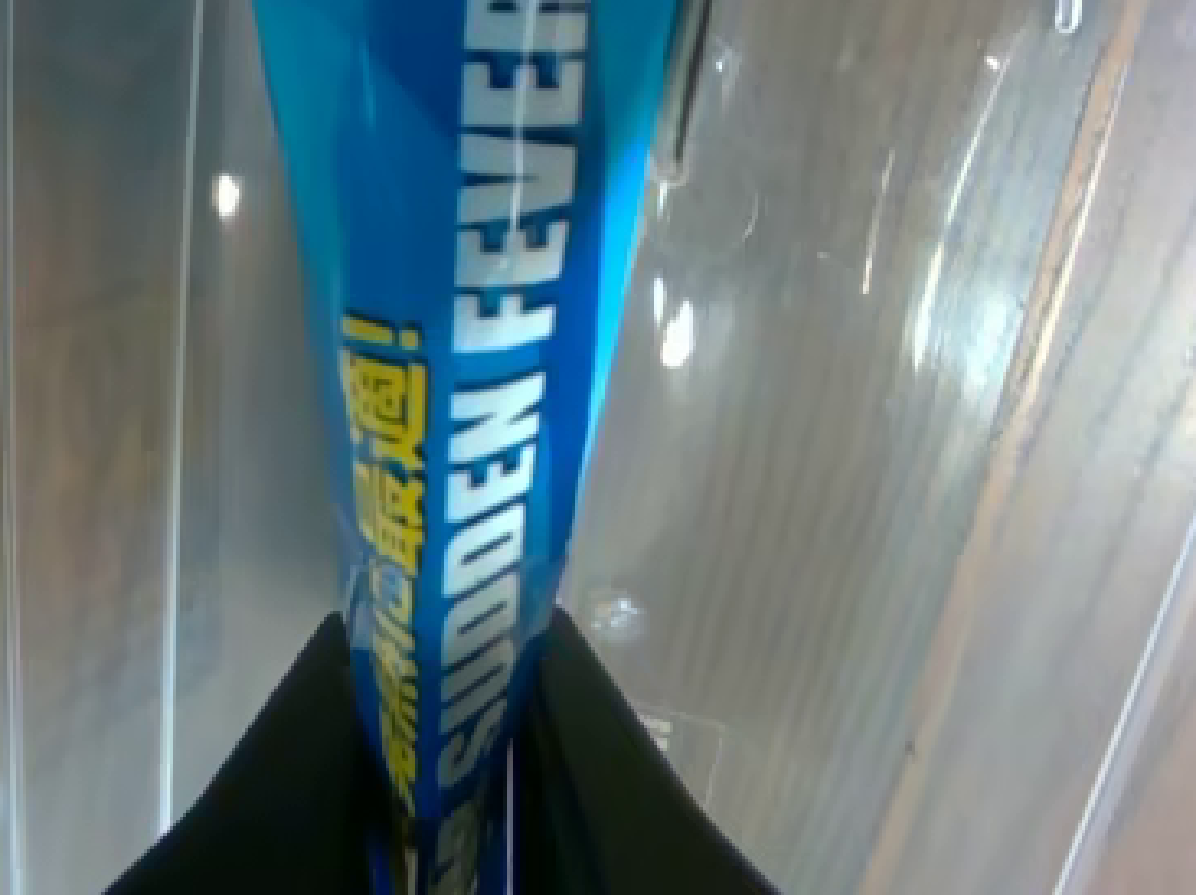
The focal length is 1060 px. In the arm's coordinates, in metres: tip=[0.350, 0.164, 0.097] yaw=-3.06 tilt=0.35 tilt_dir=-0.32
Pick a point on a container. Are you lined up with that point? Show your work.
Container: at (1037, 547)
Spot straight below the gripper: (637, 331)
Error right in the picture ≈ 0.071 m
Error up in the picture ≈ -0.031 m
Picture right, in the arm's axes = (cos(yaw), sin(yaw)) = (cos(-3.06), sin(-3.06)) = (-0.997, -0.082)
Picture up, in the arm's axes = (-sin(yaw), cos(yaw)) = (0.082, -0.997)
Move = error right * picture right + error up * picture up = 0.071 * (-0.997, -0.082) + (-0.031) * (0.082, -0.997) = (-0.073, 0.025) m
Target = tip + move = (0.350, 0.164) + (-0.073, 0.025) = (0.277, 0.189) m
Length of the move = sqrt((-0.073)^2 + 0.025^2) = 0.077 m
Lined up (within 0.02 m)? 0.077 >= 0.02, so no
